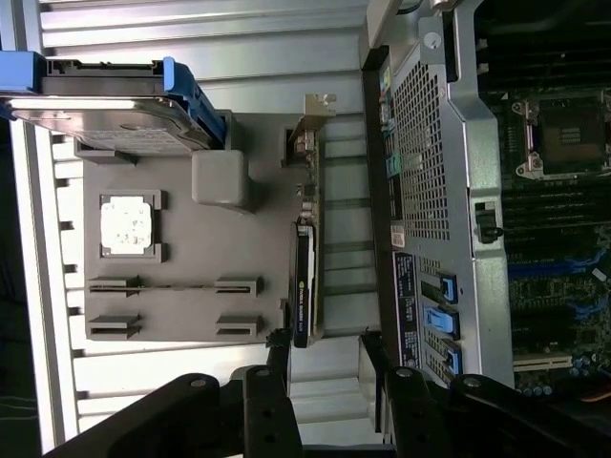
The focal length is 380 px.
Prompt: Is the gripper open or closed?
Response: It is open.

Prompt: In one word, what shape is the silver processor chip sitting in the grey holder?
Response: Square

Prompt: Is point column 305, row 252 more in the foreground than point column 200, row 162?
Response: no

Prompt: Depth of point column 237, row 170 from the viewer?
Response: Close to 202 millimetres.

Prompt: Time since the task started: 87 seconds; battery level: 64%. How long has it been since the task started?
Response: It has been 87 seconds since the task started.

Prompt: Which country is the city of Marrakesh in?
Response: Marrakesh is in Morocco.

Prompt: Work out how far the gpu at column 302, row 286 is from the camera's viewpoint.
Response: The gpu at column 302, row 286 sits about 269 millimetres away.

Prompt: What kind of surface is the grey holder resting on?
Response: It is resting on a ridged, silvery metal surface with slots.

